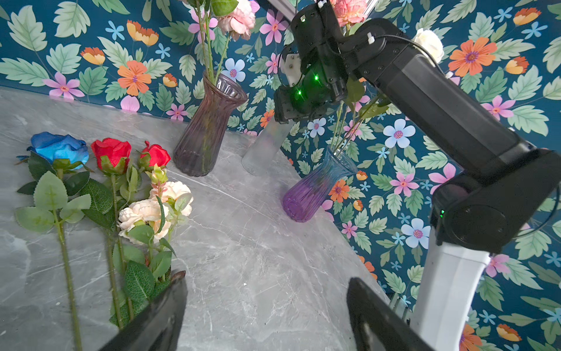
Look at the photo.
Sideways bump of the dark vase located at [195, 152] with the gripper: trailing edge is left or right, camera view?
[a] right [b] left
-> [a] right
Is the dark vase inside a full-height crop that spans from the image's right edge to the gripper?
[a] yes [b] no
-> [b] no
